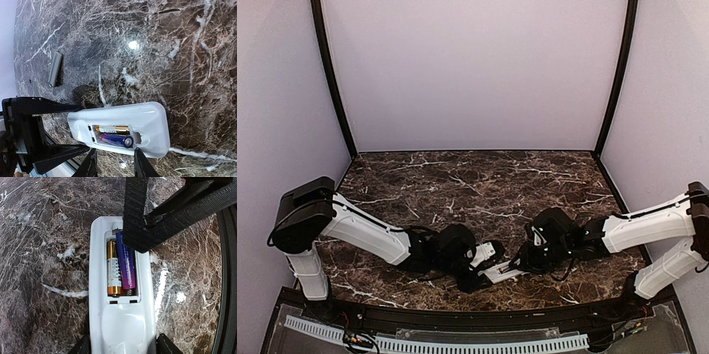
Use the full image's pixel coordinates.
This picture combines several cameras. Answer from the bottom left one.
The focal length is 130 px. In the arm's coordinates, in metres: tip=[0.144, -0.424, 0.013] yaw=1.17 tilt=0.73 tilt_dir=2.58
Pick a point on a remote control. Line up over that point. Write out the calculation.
Remote control: at (122, 326)
Going straight down, the gripper lands at: (124, 341)
Gap right in the image ≈ -0.003 m
Gap up in the image ≈ 0.014 m
Image right, in the arm's axes = (cos(yaw), sin(yaw)) = (cos(1.17), sin(1.17)) = (0.390, 0.921)
Image up, in the arm's axes = (-sin(yaw), cos(yaw)) = (-0.921, 0.390)
Move = gap right × image right + gap up × image up = -0.003 × (0.390, 0.921) + 0.014 × (-0.921, 0.390) = (-0.014, 0.003) m
Target = tip + move = (0.144, -0.424) + (-0.014, 0.003) = (0.130, -0.421) m
Length of the move = √((-0.014)² + 0.003²) = 0.014 m
Lined up before moving (within 0.02 m)? 0.014 < 0.02, so yes
